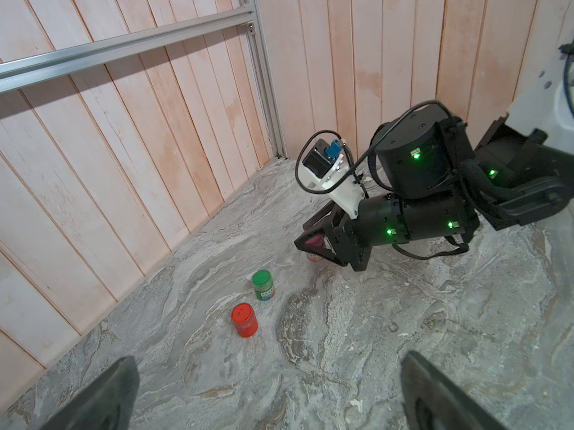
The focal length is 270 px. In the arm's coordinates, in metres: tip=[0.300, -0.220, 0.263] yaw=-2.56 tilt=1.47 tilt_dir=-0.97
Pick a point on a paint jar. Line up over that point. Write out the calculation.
Paint jar: pixel (244, 319)
Going straight down, the gripper lands: below the picture
Offset right in the picture ≈ -0.092 m
Offset up in the picture ≈ 0.189 m
Picture right, in the arm's axes = (cos(yaw), sin(yaw)) = (cos(-2.56), sin(-2.56)) = (-0.836, -0.549)
Picture up, in the arm's axes = (-sin(yaw), cos(yaw)) = (0.549, -0.836)
Move = offset right · picture right + offset up · picture up = -0.092 · (-0.836, -0.549) + 0.189 · (0.549, -0.836) = (0.181, -0.107) m
Goal = tip + move = (0.300, -0.220) + (0.181, -0.107) = (0.481, -0.327) m
Distance to move = √(0.181² + (-0.107)²) = 0.210 m
Lined up before moving (within 0.02 m)? 0.210 ≥ 0.02, so no
